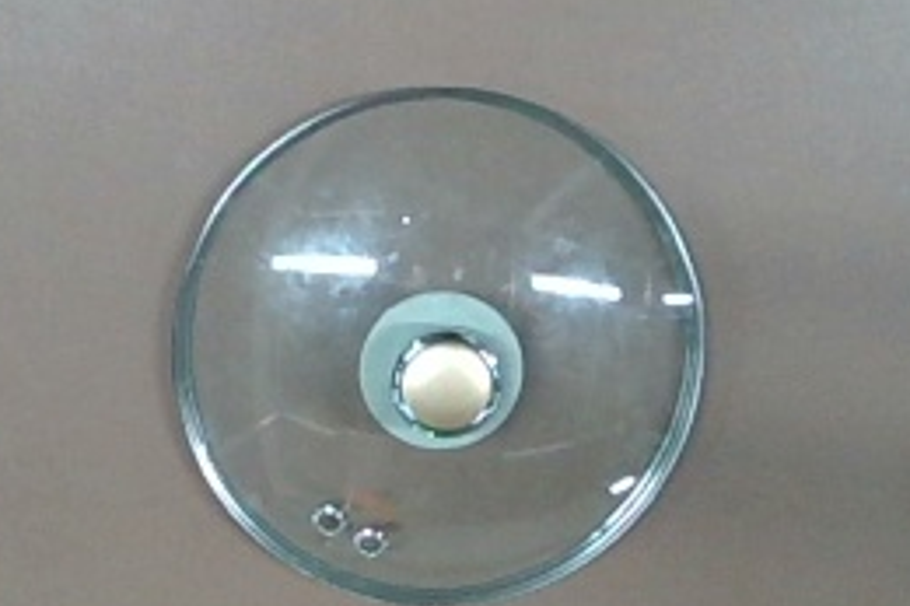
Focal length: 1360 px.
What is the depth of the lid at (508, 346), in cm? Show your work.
Actual size: about 24.0 cm
Edge pixels: (176, 346), (701, 346)
Apparent size = 701 - 176 = 525 px
Depth = focal length * actual size / apparent size = 1360 * 24.0 / 525 = 62.2 cm
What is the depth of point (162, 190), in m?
0.617
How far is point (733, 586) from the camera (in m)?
0.636
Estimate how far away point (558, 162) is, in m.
0.611
